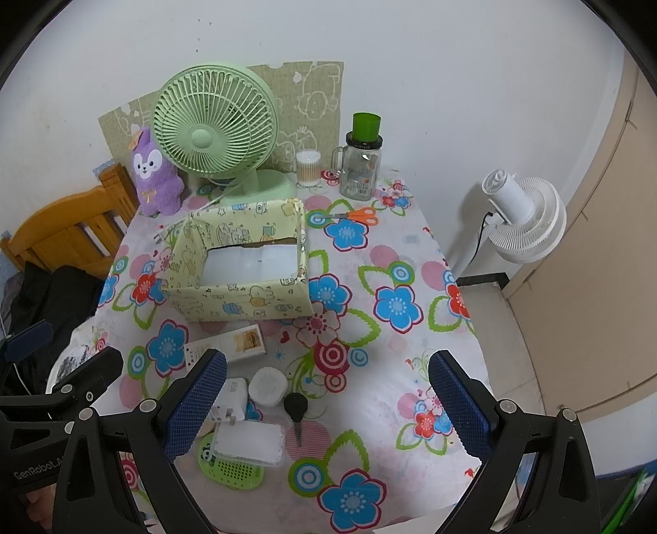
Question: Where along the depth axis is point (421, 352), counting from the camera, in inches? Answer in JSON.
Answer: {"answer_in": 13.5}

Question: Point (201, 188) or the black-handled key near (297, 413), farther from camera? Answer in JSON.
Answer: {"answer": "point (201, 188)"}

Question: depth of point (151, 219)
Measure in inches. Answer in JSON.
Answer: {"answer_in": 20.0}

